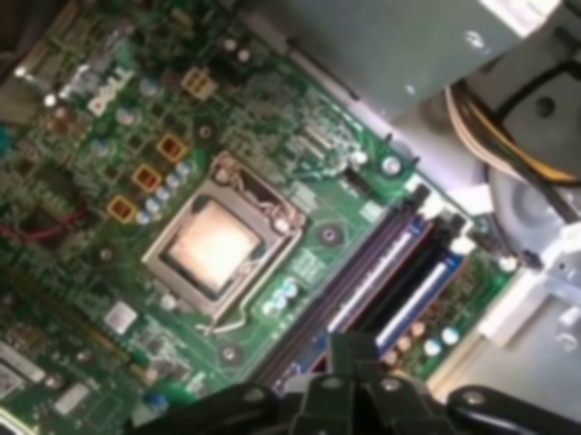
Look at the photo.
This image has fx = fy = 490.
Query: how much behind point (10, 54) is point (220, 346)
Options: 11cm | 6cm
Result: 6cm
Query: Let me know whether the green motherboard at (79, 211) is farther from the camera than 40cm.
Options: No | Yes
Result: No
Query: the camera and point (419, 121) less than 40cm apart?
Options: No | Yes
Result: Yes
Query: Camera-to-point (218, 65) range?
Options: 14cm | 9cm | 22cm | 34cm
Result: 22cm
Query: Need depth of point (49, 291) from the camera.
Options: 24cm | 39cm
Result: 24cm
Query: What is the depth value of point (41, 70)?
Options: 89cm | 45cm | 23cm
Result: 23cm
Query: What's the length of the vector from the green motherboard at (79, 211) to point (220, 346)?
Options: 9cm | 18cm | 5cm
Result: 9cm
